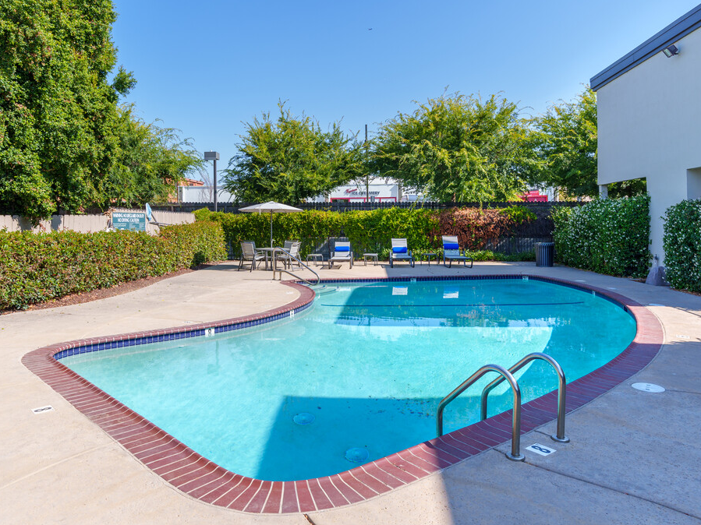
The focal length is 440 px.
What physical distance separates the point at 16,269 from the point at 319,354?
5.51 metres

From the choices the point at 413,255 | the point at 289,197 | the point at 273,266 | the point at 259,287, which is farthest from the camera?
the point at 289,197

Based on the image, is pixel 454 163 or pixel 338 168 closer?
pixel 454 163

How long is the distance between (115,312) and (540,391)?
6.69m

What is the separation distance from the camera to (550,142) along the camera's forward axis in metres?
23.1

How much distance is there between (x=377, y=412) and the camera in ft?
14.3

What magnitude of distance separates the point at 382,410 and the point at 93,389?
2.72 meters

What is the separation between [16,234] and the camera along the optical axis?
24.2 ft

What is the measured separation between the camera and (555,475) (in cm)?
251

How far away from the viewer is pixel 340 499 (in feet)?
7.57

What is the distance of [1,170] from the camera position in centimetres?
1123

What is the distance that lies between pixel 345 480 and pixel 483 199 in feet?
53.5

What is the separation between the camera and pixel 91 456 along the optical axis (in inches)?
108

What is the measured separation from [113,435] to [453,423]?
2858 mm

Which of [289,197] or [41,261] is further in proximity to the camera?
[289,197]

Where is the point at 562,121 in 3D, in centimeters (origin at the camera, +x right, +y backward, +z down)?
(1096, -2278, -729)

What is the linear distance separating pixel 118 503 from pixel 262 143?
1939 centimetres

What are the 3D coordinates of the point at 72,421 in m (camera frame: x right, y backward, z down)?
(-2.08, -3.27, 1.19)

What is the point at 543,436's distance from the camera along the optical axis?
298cm

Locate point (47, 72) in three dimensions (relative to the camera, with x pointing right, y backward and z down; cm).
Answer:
(-823, -1170, -518)

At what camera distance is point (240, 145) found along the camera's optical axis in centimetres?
2108

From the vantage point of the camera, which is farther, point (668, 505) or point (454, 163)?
point (454, 163)

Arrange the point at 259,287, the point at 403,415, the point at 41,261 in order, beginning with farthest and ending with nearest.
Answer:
the point at 259,287
the point at 41,261
the point at 403,415
